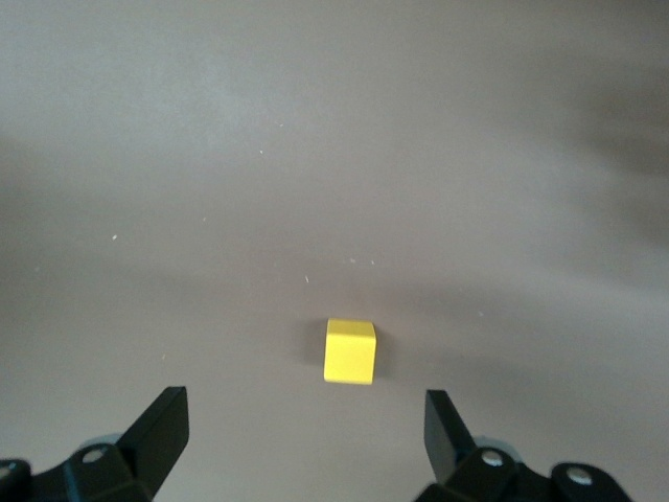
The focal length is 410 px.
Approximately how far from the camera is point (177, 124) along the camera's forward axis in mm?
423

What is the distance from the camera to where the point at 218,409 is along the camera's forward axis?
475mm

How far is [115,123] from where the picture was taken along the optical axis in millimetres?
426

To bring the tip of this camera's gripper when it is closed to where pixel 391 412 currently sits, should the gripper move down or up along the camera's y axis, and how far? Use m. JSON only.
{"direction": "down", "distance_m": 0.124}

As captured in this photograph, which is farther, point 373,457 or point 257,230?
point 373,457

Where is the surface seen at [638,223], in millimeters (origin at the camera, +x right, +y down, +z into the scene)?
(310, -30, 412)

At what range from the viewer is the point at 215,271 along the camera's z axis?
0.447 m

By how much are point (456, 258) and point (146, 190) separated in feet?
1.118

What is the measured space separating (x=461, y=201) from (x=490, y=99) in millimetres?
104

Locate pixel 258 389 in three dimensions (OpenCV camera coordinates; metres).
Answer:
(-0.091, 0.159, 0.468)

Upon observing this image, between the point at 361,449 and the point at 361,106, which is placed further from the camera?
the point at 361,449

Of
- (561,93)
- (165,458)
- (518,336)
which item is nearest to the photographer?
(165,458)

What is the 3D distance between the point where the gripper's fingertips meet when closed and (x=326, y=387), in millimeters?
314

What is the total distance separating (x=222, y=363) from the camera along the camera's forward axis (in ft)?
1.526

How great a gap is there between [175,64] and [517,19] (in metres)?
0.344

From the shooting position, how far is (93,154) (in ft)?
1.421

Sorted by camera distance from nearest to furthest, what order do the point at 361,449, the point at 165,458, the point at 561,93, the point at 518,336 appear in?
the point at 165,458
the point at 561,93
the point at 518,336
the point at 361,449

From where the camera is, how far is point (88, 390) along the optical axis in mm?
481

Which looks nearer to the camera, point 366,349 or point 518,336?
point 366,349

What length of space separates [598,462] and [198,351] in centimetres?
47.6

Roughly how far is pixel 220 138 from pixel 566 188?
36.1cm

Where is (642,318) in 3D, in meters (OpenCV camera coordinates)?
(0.327, 0.070, 0.429)

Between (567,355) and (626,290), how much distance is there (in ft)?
0.302

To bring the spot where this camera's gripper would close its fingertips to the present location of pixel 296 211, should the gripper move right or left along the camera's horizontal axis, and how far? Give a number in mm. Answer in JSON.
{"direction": "left", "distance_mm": 33}

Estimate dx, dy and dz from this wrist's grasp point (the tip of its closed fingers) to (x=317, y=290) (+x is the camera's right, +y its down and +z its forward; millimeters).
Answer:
(-11, -19, 280)

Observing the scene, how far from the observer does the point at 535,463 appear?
1.521 feet

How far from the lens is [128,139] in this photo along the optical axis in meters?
0.428
